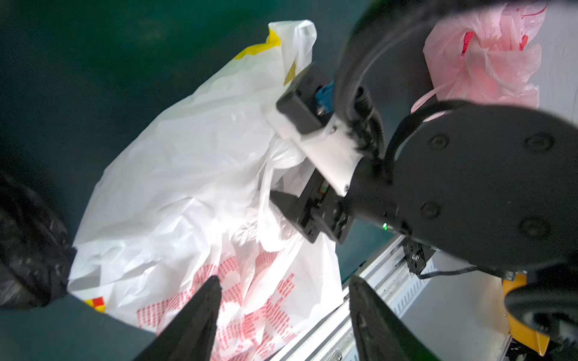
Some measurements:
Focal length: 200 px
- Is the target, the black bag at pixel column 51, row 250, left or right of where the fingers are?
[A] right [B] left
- [B] left
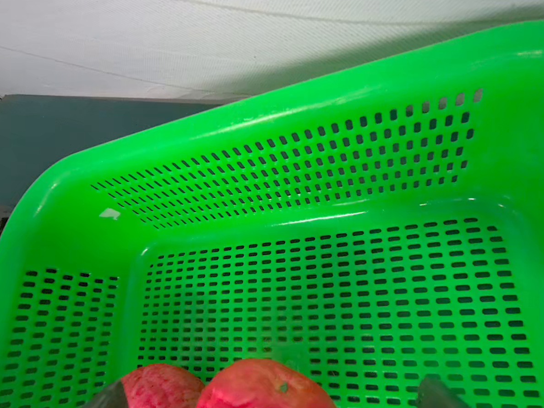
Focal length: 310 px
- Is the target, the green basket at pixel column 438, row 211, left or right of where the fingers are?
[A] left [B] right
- [B] right
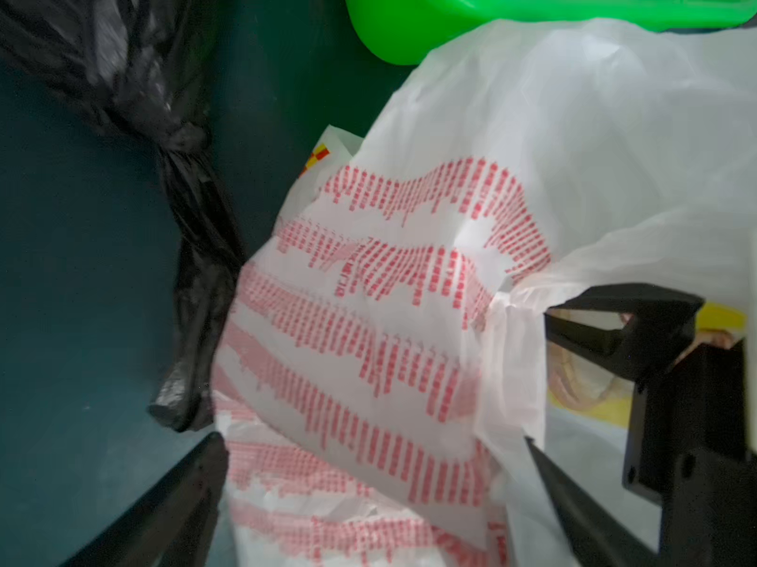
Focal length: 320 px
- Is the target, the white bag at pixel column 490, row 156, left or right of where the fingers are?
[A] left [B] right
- [B] right
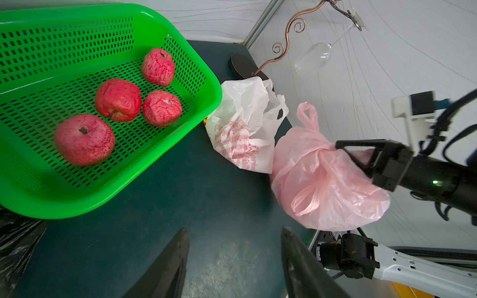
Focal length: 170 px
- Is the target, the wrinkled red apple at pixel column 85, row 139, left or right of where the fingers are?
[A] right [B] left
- [B] left
